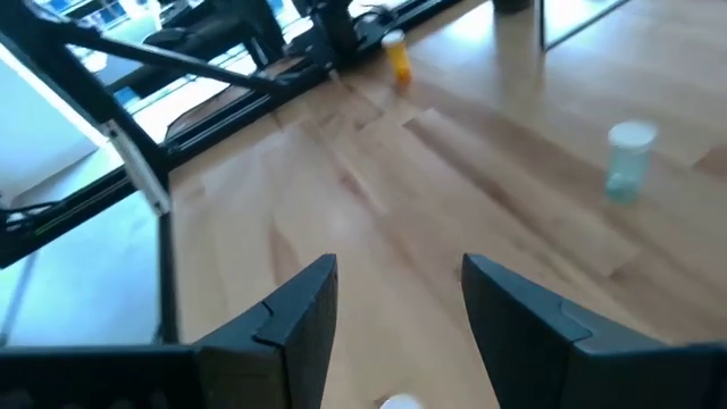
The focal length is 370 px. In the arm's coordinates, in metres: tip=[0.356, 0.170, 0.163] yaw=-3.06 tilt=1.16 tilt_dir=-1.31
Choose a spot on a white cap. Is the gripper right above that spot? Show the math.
White cap: pixel (632, 135)
Where the gripper would land: below the picture
Gap right in the picture ≈ 0.138 m
Gap up in the picture ≈ 0.149 m
Picture right, in the arm's axes = (cos(yaw), sin(yaw)) = (cos(-3.06), sin(-3.06)) = (-0.997, -0.082)
Picture up, in the arm's axes = (-sin(yaw), cos(yaw)) = (0.082, -0.997)
Move = gap right * picture right + gap up * picture up = 0.138 * (-0.997, -0.082) + 0.149 * (0.082, -0.997) = (-0.125, -0.160) m
Target = tip + move = (0.356, 0.170) + (-0.125, -0.160) = (0.231, 0.010) m
Length of the move = sqrt((-0.125)^2 + (-0.160)^2) = 0.203 m
Lined up (within 0.02 m)? 0.203 >= 0.02, so no
